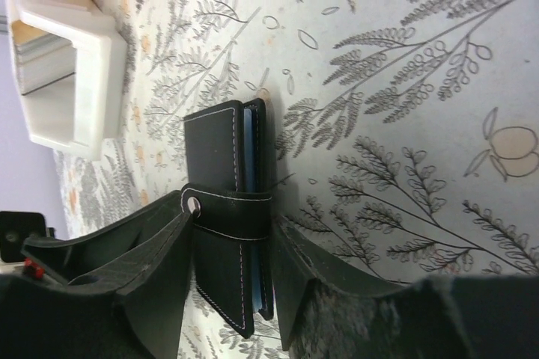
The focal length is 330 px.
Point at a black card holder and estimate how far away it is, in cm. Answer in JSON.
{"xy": [232, 221], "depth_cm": 13.6}
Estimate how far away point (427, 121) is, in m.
0.099
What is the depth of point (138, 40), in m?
0.267
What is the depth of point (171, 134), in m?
0.240
